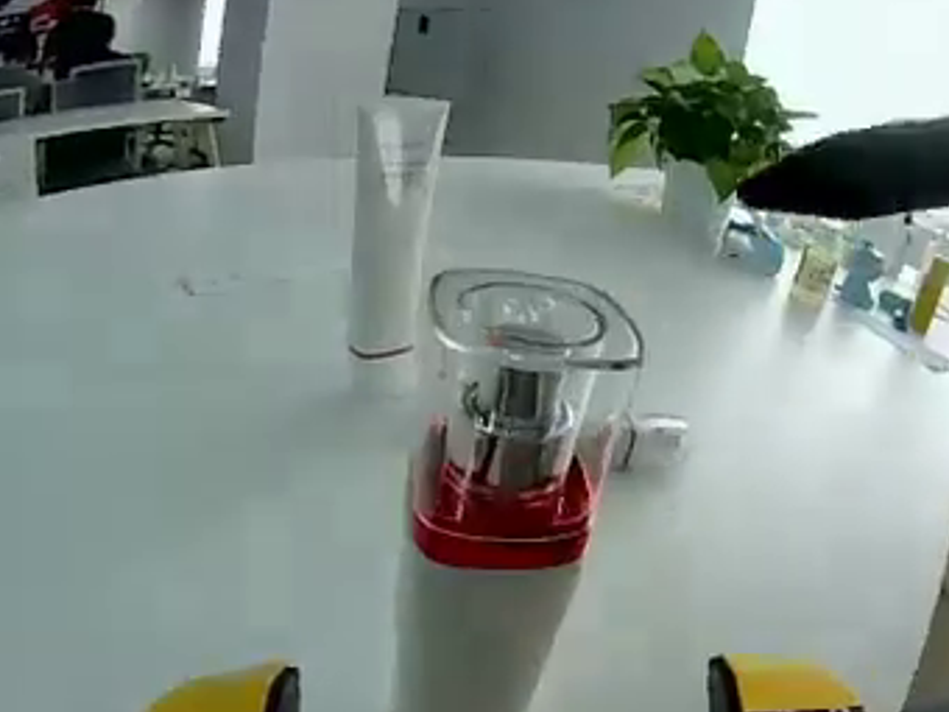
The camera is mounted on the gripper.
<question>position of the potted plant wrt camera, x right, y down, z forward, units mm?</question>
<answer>[373, -485, 914]</answer>
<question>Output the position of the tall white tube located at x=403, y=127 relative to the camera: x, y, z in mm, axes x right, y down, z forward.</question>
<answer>[-50, -147, 293]</answer>
